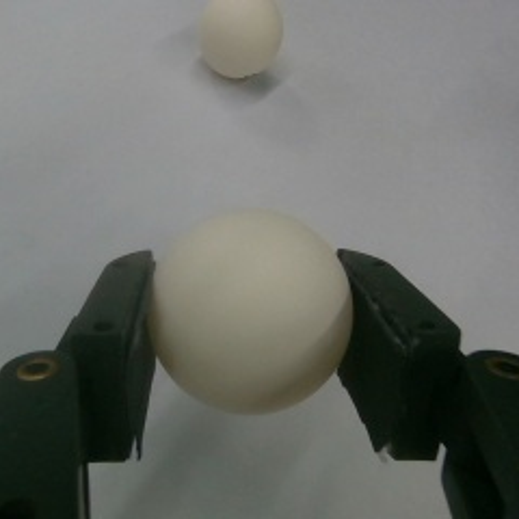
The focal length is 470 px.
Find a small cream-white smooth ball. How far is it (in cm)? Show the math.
Location: (241, 22)
Endpoints: (202, 38), (280, 38)
Span in the image = 280 - 202 = 78 px
Physical span ≈ 3.5 cm
Distance from the camera = focal length × physical span / span in the image = 470 × 3.5 / 78 = 21.1 cm
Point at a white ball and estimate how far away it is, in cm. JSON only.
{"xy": [251, 295], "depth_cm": 6.9}
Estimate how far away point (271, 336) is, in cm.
6.9
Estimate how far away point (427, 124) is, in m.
0.240
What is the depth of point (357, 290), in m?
0.077
